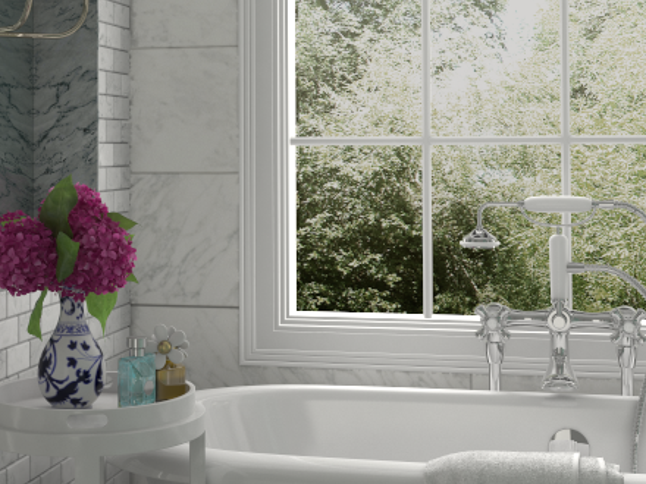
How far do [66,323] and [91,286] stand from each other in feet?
0.38

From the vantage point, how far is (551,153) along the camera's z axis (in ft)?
28.2

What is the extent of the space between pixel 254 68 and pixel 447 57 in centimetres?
512

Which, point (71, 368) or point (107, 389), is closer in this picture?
point (71, 368)

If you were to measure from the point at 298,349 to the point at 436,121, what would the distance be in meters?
5.15

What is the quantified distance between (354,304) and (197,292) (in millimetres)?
5148

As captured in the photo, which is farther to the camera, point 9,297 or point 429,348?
point 429,348

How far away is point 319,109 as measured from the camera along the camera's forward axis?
8837 mm

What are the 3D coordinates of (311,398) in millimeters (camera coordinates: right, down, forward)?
(-31, 403, 3441)

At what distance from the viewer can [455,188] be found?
8.72m

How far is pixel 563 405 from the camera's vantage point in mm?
3343

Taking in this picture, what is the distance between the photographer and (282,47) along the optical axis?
368 cm

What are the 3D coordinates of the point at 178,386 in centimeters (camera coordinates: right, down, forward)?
(-92, 91, 836)

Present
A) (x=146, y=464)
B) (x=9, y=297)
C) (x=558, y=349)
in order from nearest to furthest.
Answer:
(x=146, y=464) < (x=9, y=297) < (x=558, y=349)

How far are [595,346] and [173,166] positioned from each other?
1279mm

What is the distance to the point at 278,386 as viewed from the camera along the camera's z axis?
3.47 m

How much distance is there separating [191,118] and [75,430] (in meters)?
1.52

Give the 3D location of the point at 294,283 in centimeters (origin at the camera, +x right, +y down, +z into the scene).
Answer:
(-8, 12, 382)

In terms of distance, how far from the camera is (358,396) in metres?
3.43

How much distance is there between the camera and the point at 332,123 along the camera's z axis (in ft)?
29.0

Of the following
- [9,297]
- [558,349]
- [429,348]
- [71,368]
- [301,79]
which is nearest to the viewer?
[71,368]

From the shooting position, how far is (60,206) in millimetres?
2556
